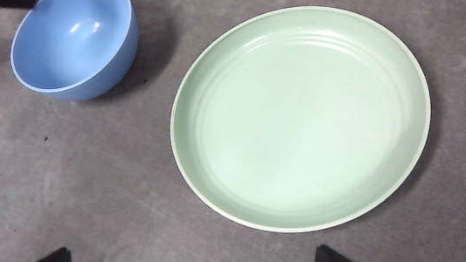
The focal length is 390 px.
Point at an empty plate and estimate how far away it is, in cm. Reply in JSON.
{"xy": [300, 117], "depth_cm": 33.4}
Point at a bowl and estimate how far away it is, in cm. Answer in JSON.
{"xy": [77, 39], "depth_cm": 43.4}
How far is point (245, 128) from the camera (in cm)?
34.4
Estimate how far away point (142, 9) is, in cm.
44.3
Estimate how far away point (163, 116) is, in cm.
38.1
